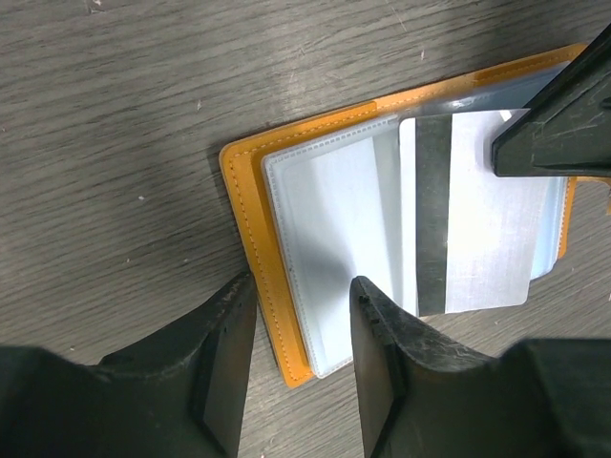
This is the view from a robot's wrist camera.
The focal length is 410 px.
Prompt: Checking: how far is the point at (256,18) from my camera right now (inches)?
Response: 4.7

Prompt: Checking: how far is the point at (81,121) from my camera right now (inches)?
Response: 4.4

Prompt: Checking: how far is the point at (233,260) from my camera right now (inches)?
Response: 5.7

